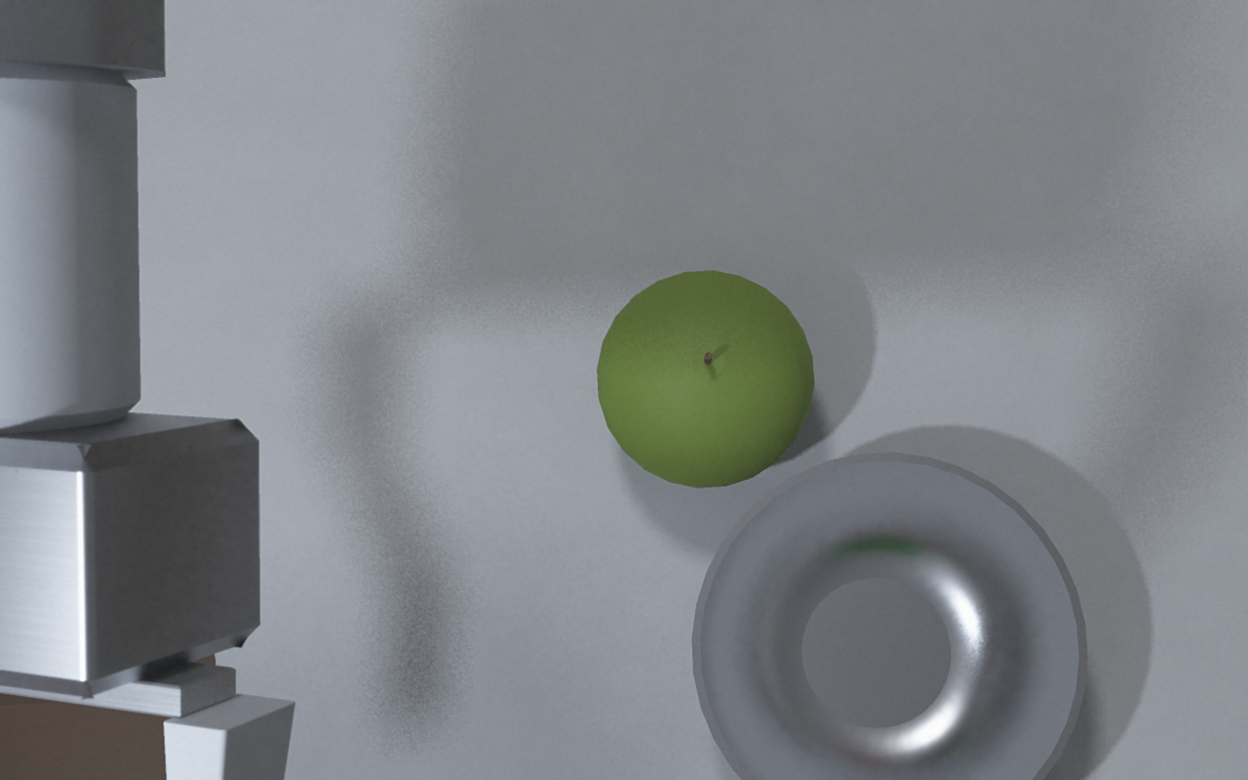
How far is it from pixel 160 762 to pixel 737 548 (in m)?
0.224

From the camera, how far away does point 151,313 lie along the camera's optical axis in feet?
2.484

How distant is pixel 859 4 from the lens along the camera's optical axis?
2.534 ft

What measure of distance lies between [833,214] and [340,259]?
186 mm

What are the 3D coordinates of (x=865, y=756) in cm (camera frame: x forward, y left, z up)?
(72.0, -8.6, -13.1)

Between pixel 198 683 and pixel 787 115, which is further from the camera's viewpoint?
pixel 787 115

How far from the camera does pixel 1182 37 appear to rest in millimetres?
768

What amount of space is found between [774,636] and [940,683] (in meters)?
0.062

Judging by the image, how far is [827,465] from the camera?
0.698m

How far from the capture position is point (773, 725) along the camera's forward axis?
715 millimetres

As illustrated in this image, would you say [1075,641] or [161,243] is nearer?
[1075,641]

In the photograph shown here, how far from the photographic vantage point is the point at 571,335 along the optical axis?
753mm

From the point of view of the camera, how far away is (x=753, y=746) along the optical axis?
70.1 cm

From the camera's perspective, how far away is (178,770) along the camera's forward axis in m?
0.363

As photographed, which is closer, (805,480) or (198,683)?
(198,683)

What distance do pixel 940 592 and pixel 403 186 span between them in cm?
25.1

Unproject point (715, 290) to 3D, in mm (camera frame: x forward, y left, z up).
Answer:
(691, -31, 34)
